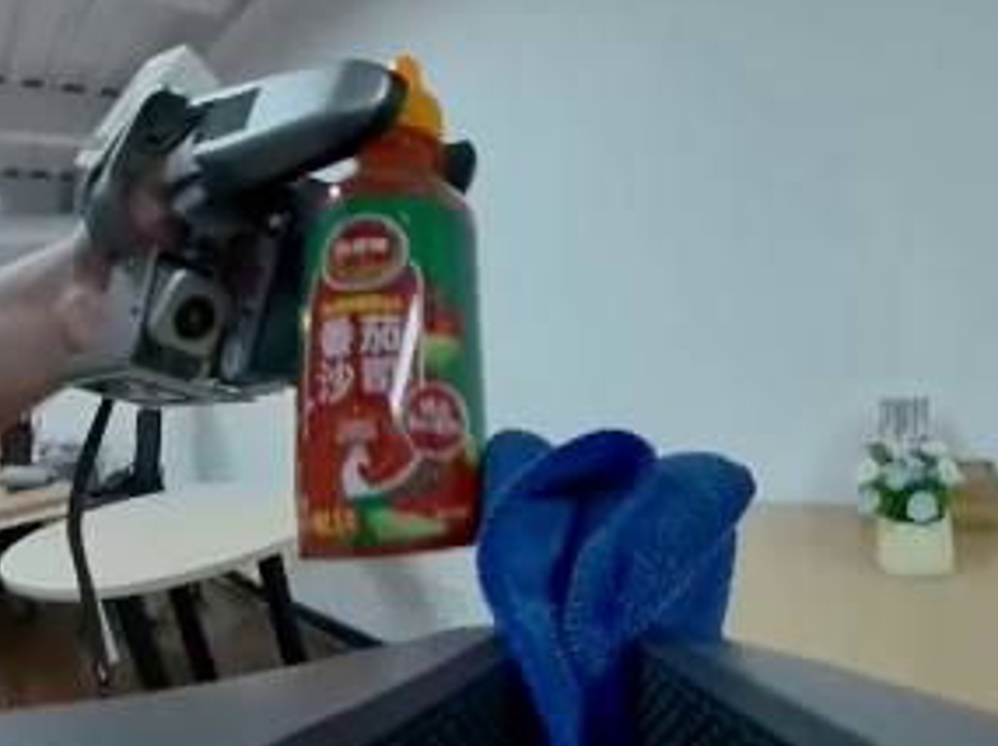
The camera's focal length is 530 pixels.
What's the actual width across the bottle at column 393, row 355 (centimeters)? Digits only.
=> 4.5
